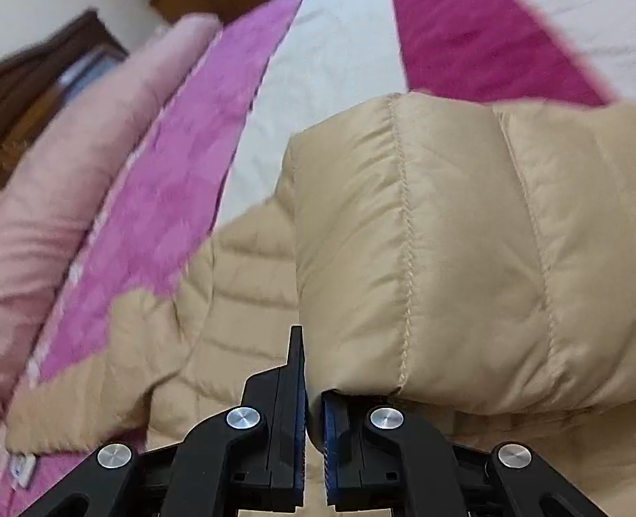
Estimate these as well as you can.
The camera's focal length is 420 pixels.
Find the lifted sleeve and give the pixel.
(x=494, y=253)
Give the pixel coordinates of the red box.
no red box in this image
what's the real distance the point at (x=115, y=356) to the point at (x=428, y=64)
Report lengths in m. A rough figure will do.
0.48m
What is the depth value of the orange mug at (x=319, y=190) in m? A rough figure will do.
not in view
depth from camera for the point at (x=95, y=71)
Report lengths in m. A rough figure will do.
1.45m
